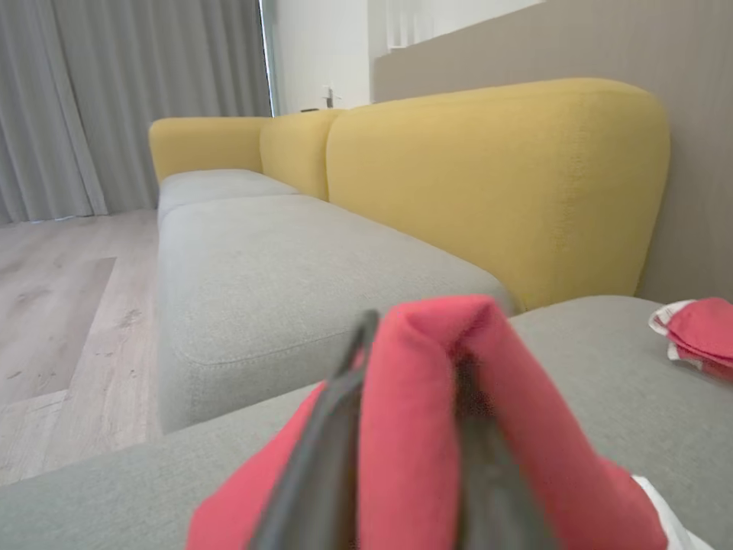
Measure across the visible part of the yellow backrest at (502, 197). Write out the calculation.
True size ≈ 42.6 cm
Endpoints: (489, 89), (515, 299)
Size in the image = √((515 - 489)² + (299 - 89)²) = 212 px
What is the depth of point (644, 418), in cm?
27.7
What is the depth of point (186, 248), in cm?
77.9
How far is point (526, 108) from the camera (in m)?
0.643
